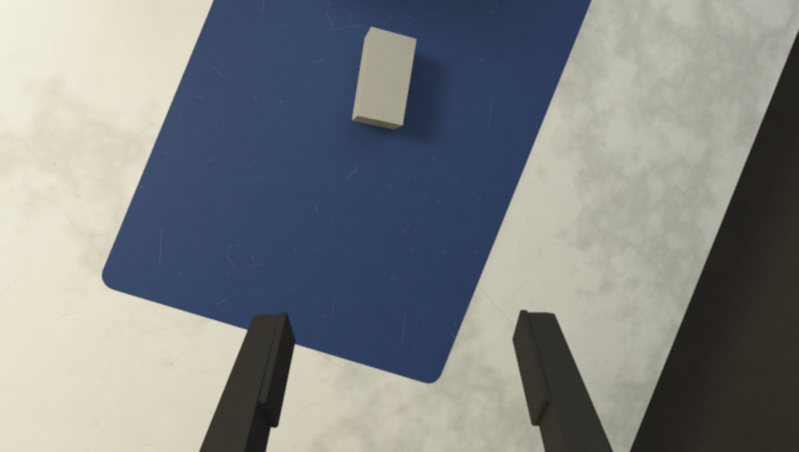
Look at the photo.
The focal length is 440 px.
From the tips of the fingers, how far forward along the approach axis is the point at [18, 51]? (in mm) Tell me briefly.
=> 153 mm forward.
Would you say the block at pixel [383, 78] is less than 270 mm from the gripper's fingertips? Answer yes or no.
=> Yes
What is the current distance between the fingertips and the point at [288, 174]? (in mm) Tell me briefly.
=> About 167 mm.
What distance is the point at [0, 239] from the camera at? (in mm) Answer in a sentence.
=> I'd estimate 229 mm.
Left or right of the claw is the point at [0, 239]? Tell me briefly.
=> Going by the photo, left.
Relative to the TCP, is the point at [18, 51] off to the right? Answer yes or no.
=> No
